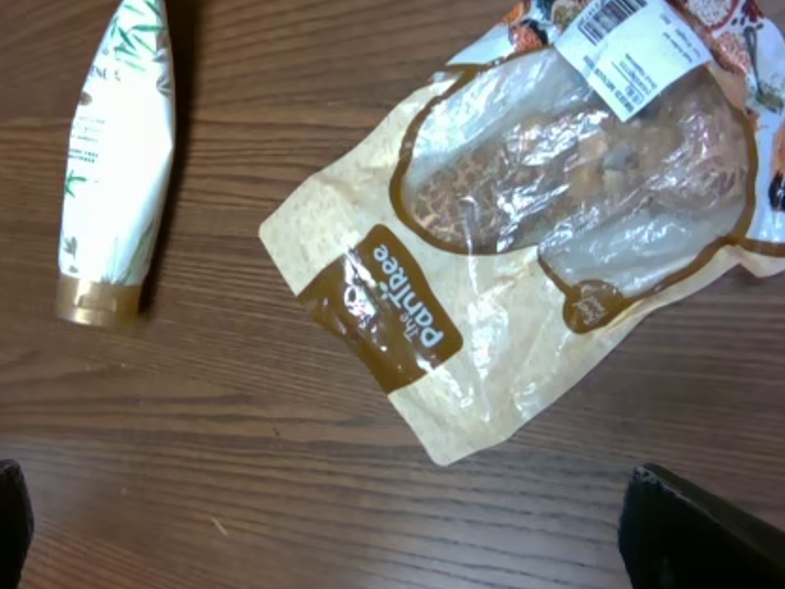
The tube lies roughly 11.6 in from the fingertips.
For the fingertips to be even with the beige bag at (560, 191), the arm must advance 6.7 in.
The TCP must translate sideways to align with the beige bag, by 3.8 in right.
